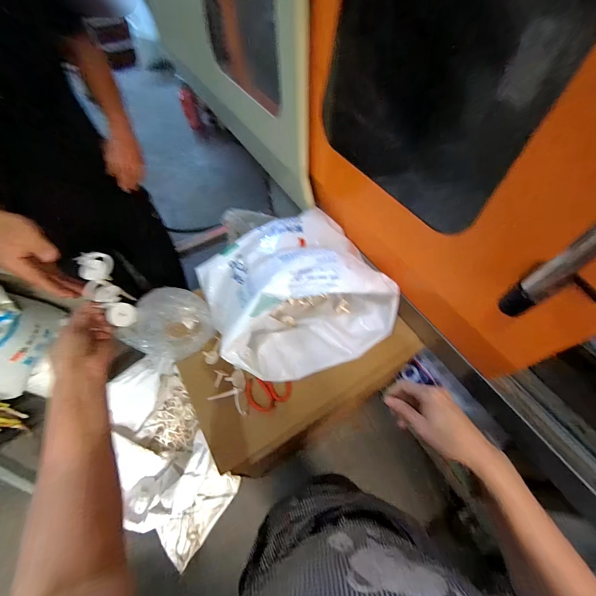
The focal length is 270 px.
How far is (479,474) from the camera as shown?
301 millimetres

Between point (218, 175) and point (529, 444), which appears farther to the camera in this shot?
point (218, 175)

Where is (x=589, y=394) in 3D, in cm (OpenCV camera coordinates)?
(56.1, 18.6, 51.9)

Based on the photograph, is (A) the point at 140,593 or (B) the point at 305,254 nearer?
(B) the point at 305,254

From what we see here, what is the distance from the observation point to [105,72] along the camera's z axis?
715 millimetres

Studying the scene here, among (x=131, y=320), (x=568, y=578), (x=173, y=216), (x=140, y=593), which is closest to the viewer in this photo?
(x=568, y=578)

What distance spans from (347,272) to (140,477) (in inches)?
48.64

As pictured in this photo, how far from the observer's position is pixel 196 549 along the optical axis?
1.028 metres

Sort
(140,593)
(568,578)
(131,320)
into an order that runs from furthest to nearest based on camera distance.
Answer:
(140,593) > (131,320) > (568,578)

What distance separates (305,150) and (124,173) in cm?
51.8

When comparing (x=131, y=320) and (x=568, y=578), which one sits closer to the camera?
(x=568, y=578)

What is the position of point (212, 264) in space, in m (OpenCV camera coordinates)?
(-0.232, -0.091, 0.728)

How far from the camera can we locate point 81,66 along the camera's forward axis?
69.6 centimetres

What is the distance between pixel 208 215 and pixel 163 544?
2406 mm

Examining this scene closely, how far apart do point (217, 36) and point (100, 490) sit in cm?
106.5

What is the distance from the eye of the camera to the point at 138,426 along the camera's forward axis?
3.953 ft

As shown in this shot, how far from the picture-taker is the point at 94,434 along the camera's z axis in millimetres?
331

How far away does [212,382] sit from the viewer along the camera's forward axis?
25.65 inches

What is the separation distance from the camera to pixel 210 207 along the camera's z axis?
2.627 metres

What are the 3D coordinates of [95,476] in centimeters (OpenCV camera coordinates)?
(-23.9, 21.0, 31.8)

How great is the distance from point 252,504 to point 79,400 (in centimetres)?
108.3

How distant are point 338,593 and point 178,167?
2.808 metres

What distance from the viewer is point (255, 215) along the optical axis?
1.415 m
